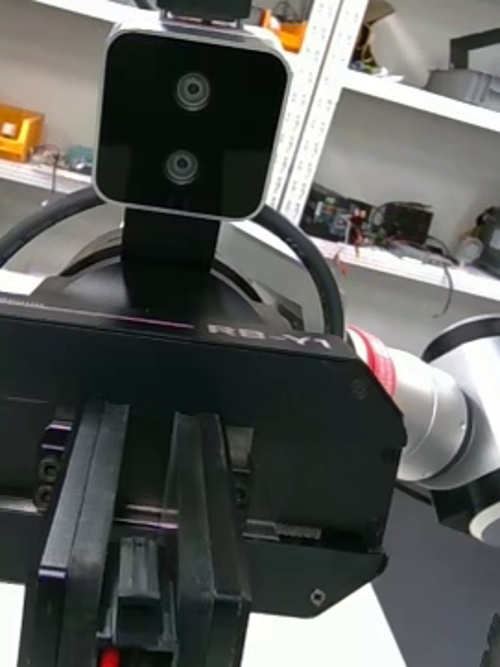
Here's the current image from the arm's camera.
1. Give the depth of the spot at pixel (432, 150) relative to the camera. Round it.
122 in
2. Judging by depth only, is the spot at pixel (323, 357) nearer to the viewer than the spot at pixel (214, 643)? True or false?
False
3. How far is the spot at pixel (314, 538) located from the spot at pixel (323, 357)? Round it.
2 in
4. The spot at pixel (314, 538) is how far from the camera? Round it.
7 in
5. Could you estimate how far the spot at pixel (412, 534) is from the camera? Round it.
98 in
